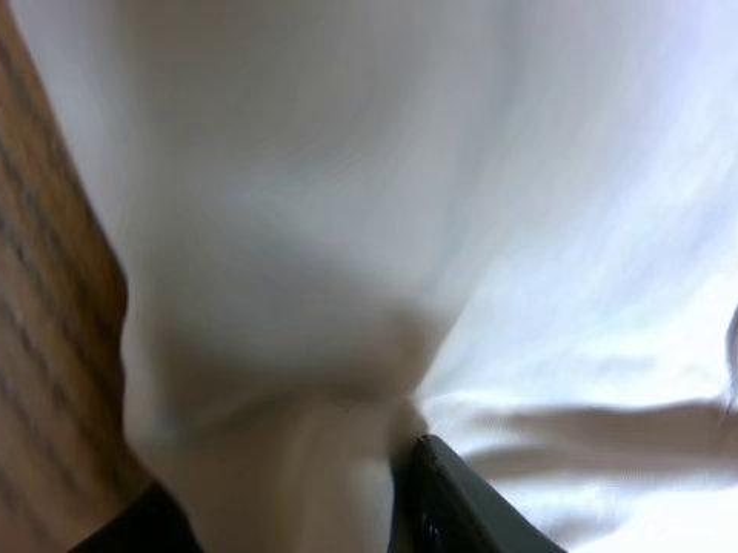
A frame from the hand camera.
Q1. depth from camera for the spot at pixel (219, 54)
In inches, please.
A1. 2.9

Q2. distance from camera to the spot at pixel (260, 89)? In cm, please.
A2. 7.9

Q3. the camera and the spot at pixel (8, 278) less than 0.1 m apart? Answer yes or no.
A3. Yes

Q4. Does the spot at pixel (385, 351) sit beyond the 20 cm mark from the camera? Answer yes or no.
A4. No

